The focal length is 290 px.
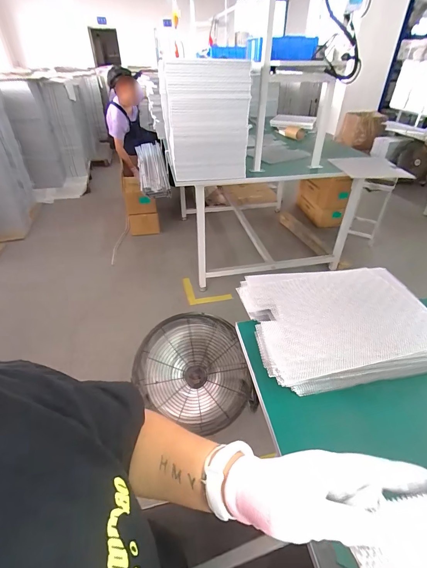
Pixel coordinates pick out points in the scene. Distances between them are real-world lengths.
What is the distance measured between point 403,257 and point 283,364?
216.5cm

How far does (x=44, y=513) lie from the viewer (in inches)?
7.50

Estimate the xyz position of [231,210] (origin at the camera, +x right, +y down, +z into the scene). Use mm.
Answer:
(164, -656, 2619)

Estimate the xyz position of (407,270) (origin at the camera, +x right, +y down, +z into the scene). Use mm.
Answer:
(1406, -99, 2128)

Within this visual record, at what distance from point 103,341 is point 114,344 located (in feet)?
0.243

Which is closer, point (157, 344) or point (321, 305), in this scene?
point (321, 305)

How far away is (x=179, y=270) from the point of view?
6.414 feet

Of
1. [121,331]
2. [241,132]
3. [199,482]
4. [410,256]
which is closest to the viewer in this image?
[199,482]

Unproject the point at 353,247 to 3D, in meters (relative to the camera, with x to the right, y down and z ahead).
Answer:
(1.060, -0.273, 2.217)

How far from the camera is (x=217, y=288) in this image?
6.113 feet

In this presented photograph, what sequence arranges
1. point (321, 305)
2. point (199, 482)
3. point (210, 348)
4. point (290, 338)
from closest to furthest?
point (199, 482)
point (290, 338)
point (321, 305)
point (210, 348)

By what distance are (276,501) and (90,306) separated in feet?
6.479

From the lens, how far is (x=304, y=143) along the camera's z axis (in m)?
1.884

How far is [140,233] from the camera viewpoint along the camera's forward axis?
2.513 m

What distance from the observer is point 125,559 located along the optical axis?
0.729ft

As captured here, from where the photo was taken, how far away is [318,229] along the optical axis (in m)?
2.668

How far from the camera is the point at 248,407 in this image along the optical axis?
1.183 meters

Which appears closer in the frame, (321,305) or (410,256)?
(321,305)

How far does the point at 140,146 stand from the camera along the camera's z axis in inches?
102.59

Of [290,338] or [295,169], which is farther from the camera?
[295,169]

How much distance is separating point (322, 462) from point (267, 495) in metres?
0.057

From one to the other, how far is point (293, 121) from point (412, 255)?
1.338 meters

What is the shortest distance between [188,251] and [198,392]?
114.2cm
